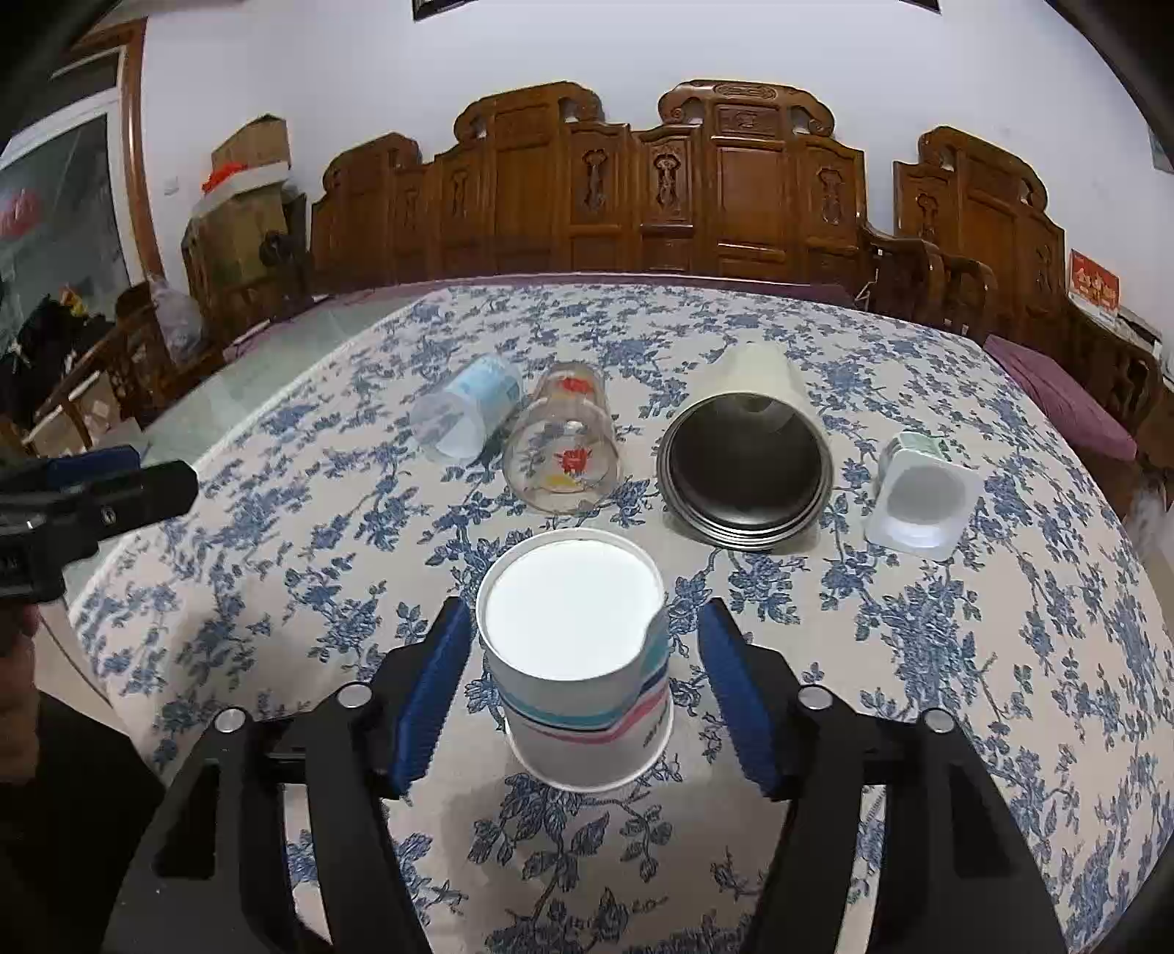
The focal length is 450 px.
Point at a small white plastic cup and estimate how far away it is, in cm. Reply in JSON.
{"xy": [454, 419], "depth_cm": 30.2}
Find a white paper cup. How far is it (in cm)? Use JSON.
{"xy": [572, 621], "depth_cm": 11.6}
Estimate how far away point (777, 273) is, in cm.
109.4
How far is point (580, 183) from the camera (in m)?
1.15
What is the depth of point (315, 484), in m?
0.31
